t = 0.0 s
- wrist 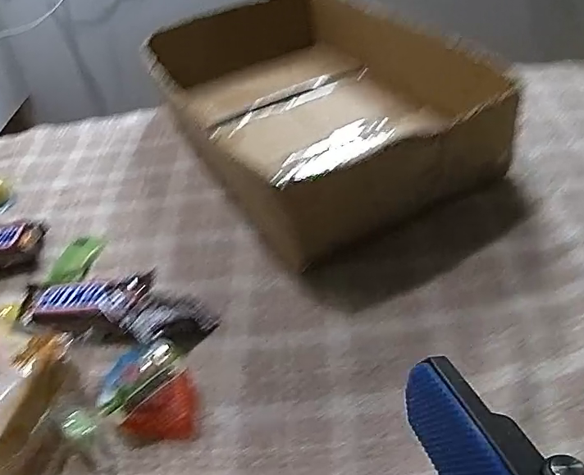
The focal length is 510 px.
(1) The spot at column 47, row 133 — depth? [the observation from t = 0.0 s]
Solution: It's about 41.3 cm away.
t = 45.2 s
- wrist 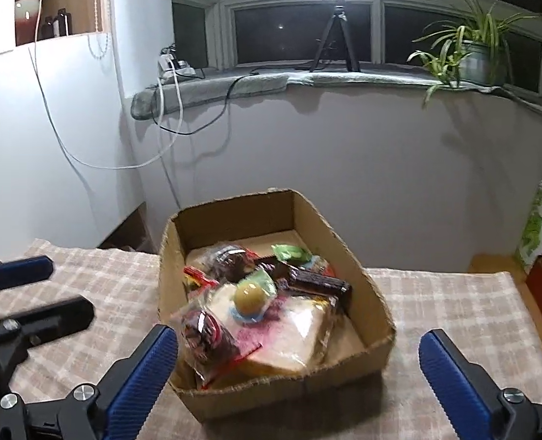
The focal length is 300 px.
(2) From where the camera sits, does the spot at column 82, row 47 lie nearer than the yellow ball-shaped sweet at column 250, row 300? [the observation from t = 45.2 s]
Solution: no
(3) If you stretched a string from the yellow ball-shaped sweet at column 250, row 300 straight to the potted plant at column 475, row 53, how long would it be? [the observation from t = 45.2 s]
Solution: I get 61.1 cm.
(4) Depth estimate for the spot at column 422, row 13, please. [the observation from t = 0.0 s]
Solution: 72.4 cm from the camera.
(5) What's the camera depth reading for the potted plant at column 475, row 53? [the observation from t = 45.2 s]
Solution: I'd estimate 43.3 cm.
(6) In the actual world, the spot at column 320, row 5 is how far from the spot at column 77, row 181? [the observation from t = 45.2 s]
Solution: Best guess: 119.6 cm.
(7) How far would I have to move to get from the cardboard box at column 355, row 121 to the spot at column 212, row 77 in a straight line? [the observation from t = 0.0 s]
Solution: I'd say 14.8 cm.
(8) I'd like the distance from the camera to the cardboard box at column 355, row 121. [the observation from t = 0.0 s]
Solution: 35.3 cm.
